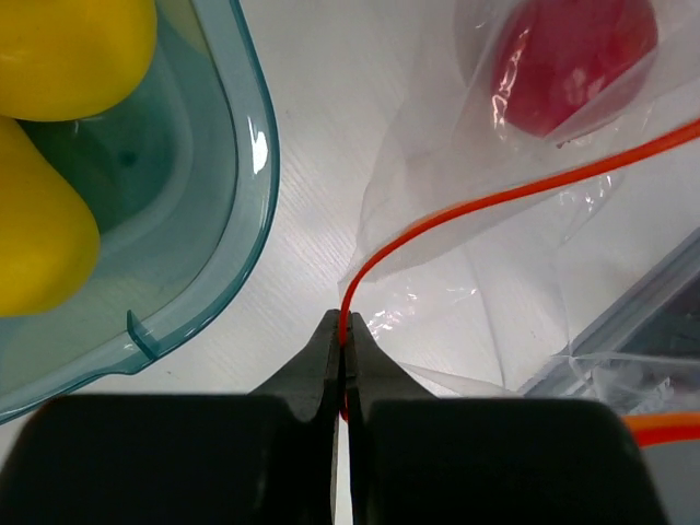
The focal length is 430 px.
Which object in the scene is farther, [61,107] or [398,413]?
[61,107]

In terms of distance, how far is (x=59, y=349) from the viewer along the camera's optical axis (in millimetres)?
219

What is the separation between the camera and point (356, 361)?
9.6cm

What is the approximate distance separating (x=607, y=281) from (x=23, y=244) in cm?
39.2

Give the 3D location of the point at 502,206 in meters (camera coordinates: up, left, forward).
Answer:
(0.041, -0.102, 0.286)

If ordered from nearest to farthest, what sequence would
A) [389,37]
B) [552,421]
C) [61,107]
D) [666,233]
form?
[552,421] → [61,107] → [389,37] → [666,233]

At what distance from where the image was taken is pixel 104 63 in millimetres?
138

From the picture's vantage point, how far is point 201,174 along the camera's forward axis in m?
0.217

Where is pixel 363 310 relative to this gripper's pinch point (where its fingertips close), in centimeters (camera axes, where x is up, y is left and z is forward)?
(-0.9, -1.0, 13.0)

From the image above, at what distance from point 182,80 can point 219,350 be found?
146mm

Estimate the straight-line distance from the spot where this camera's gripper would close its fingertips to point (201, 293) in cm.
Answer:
5.4

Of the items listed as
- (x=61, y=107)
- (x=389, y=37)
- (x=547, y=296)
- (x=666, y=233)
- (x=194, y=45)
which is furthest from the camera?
(x=666, y=233)

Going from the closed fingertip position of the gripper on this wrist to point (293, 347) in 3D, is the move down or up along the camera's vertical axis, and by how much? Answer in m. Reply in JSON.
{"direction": "down", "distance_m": 0.031}

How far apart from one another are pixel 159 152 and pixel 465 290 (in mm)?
212

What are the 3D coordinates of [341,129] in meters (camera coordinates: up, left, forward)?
(0.076, 0.005, 0.236)

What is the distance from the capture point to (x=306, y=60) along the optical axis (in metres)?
0.218

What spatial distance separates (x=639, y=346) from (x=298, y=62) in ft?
1.295

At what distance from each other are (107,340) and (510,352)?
0.290 meters

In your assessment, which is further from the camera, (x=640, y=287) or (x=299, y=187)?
(x=640, y=287)

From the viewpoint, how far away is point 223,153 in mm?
217

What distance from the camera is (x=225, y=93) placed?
0.454ft

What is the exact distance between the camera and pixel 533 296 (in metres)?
0.330

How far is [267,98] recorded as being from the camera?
14.2 cm

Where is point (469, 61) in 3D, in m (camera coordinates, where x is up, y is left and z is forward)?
(0.117, -0.068, 0.242)

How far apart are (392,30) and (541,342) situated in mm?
264

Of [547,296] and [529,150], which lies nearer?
[529,150]

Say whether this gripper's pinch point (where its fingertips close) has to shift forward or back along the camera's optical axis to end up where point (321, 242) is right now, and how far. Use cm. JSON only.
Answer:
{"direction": "forward", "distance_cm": 10.2}
